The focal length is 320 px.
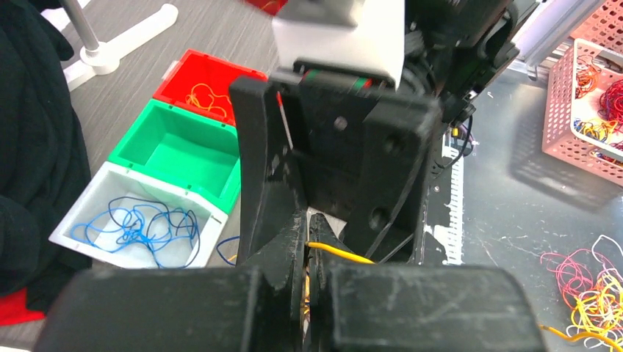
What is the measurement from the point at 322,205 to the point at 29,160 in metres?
0.46

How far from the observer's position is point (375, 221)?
0.13m

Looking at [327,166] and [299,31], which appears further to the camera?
[327,166]

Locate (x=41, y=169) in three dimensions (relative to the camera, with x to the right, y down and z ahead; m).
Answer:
(-0.377, -0.011, 0.439)

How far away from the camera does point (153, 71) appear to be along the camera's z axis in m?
0.61

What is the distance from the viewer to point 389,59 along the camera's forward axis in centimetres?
12.1

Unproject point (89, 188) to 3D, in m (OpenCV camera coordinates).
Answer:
(-0.296, 0.015, 0.419)

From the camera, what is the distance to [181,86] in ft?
1.82

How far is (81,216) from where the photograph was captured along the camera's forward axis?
41.4 centimetres

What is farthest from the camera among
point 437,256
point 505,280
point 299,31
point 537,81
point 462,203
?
point 537,81

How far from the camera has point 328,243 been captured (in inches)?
3.93

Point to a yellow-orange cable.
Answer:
(345, 254)

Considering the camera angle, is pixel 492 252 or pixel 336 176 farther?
pixel 492 252

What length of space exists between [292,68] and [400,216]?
0.09 m

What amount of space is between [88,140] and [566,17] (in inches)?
38.38

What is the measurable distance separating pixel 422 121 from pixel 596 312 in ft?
2.07

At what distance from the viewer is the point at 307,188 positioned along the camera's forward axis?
19.0 cm

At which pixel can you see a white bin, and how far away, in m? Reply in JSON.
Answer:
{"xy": [88, 202], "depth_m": 0.419}

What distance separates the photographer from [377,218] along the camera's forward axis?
0.13 metres
